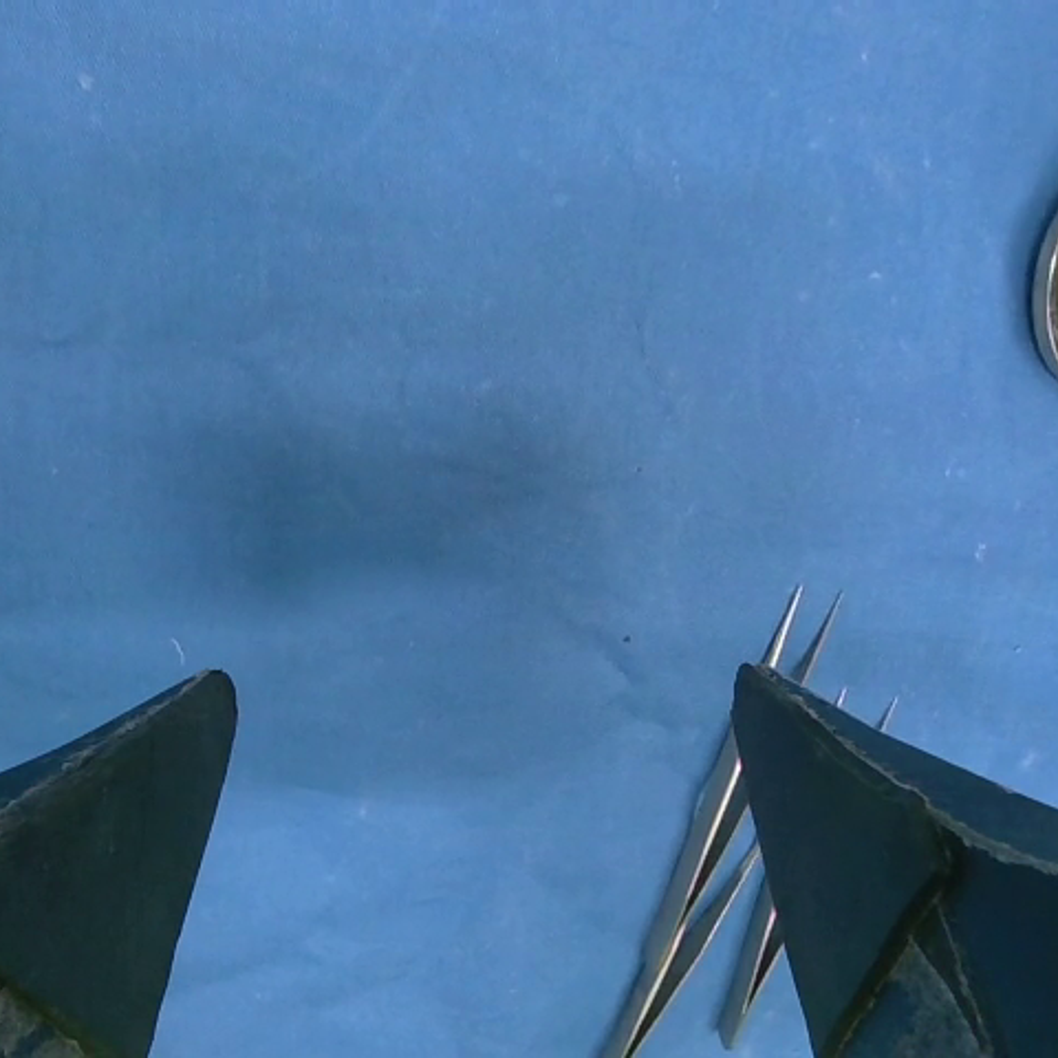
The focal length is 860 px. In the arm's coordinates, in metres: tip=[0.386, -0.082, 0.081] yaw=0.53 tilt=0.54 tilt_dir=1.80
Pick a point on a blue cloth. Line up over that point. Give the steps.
Blue cloth: pixel (426, 369)
Spot straight below the gripper: (451, 565)
Error right in the picture: about -0.005 m
Error up in the picture: about 0.046 m
Picture right, in the arm's axes = (cos(yaw), sin(yaw)) = (cos(0.53), sin(0.53)) = (0.863, 0.506)
Picture up, in the arm's axes = (-sin(yaw), cos(yaw)) = (-0.506, 0.863)
Move = error right * picture right + error up * picture up = -0.005 * (0.863, 0.506) + 0.046 * (-0.506, 0.863) = (-0.028, 0.037) m
New position = tip + move = (0.386, -0.082) + (-0.028, 0.037) = (0.358, -0.045) m
Distance to move = sqrt((-0.028)^2 + 0.037^2) = 0.046 m
Lined up to begin with (within 0.02 m)? 0.046 >= 0.02, so no
